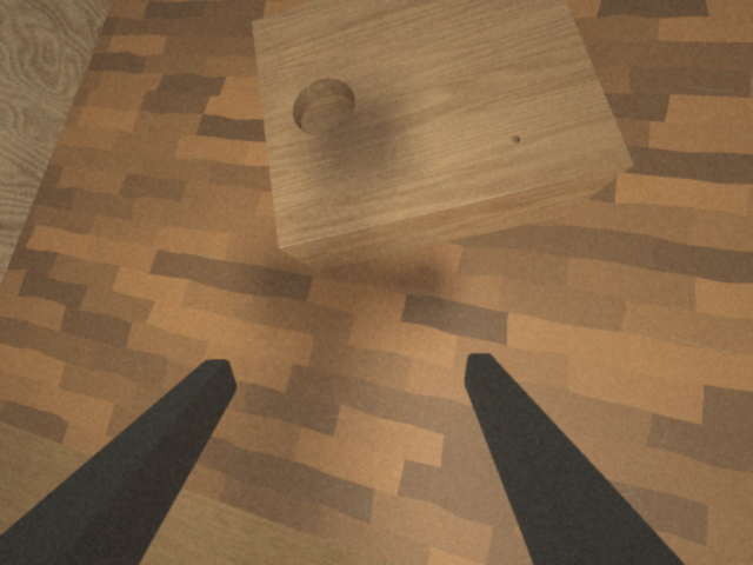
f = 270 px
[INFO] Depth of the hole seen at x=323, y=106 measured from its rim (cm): 1.2
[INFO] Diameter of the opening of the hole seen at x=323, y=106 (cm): 4.0
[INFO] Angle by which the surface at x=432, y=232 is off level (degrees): 90
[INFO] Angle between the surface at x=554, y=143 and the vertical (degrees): 90
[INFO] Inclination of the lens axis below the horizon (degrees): 77
